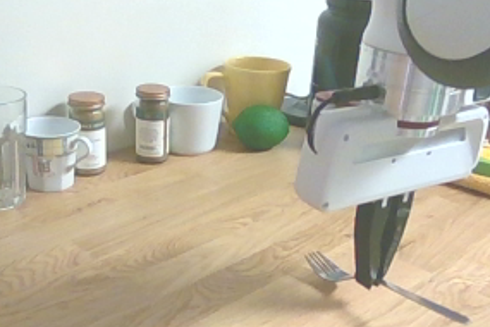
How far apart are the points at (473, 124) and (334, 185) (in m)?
0.16
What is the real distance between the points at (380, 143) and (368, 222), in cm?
8.4
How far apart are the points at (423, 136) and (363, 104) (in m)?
0.08
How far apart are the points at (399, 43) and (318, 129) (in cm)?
8.9
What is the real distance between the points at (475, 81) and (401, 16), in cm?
6.1
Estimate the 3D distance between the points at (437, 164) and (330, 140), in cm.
13.7
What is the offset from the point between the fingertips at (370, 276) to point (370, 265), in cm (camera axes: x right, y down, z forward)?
-0.5, -1.2, -2.1
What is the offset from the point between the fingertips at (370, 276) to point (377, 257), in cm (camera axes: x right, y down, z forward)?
0.0, -2.0, -2.5
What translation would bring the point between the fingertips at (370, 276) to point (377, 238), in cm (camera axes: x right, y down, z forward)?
-0.3, -3.8, -3.6
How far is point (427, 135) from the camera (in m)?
0.58
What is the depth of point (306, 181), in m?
0.54
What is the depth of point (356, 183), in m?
0.55
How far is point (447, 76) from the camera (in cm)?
41.6
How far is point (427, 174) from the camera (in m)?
0.59
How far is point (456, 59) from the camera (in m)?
0.40
